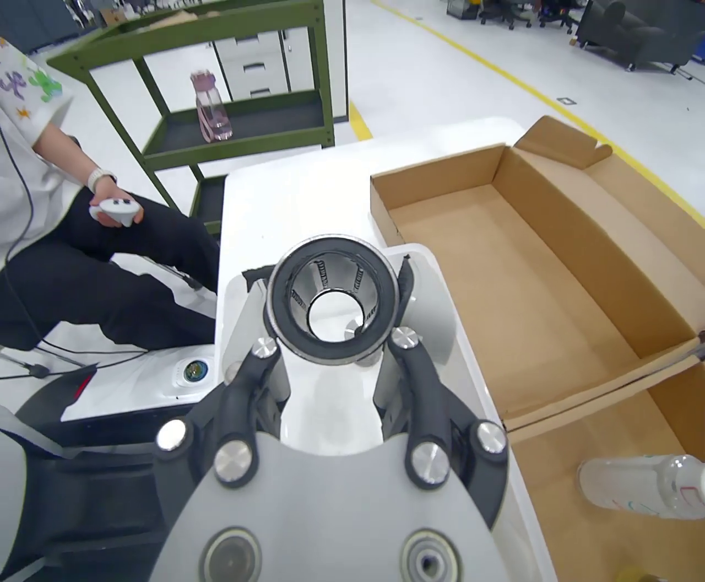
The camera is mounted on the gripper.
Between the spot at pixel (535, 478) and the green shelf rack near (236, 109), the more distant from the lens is the green shelf rack near (236, 109).
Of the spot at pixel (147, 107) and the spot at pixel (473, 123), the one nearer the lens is the spot at pixel (473, 123).
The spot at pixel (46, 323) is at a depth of five hundred twenty-five millimetres.
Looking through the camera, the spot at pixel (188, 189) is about one thousand five hundred two millimetres away.
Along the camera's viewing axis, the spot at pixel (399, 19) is three thousand one hundred twenty-one millimetres out.
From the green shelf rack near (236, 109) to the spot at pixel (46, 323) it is nine hundred sixty-one millimetres.
